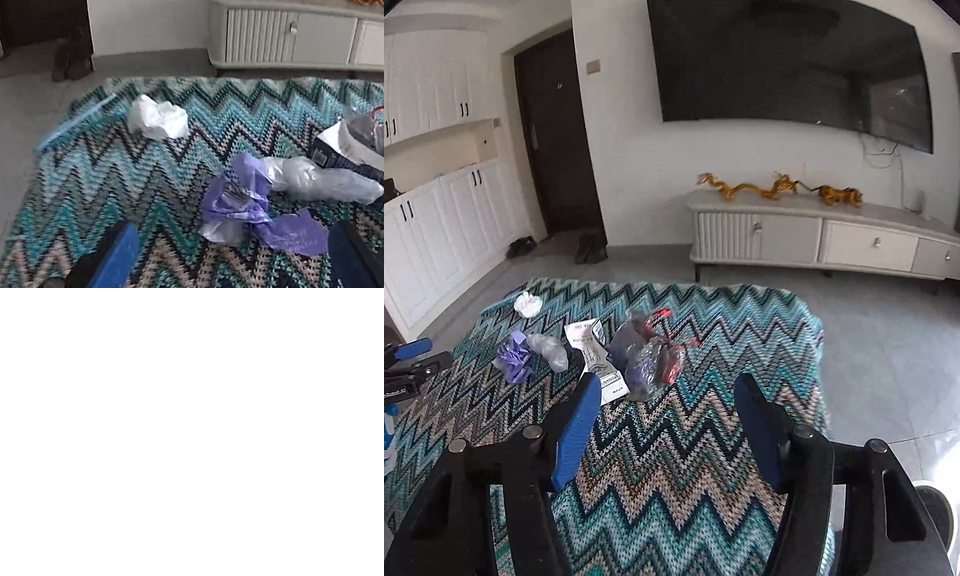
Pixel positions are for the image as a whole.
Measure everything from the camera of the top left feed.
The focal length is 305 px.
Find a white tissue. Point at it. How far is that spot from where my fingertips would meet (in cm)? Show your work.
Where the fingertips would meet: at (233, 221), depth ≈ 13.1 cm
White tissue: at (159, 118), depth ≈ 29.6 cm
Ahead = object depth − fingertip depth = 29.6 − 13.1 = 16.5 cm
Right of the fingertips ≈ -7.4 cm
Down from the fingertips ≈ -5.8 cm
Straight-line distance = √(ahead² + right² + down²) = √(16.5² + (-7.4)² + (-5.8)²) = 19.0 cm
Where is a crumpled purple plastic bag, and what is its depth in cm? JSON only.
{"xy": [238, 205], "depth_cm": 20.9}
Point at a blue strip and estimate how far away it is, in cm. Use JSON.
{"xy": [61, 129], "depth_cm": 29.8}
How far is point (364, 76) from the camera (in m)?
1.534
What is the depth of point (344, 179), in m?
0.234
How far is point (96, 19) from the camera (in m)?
1.305
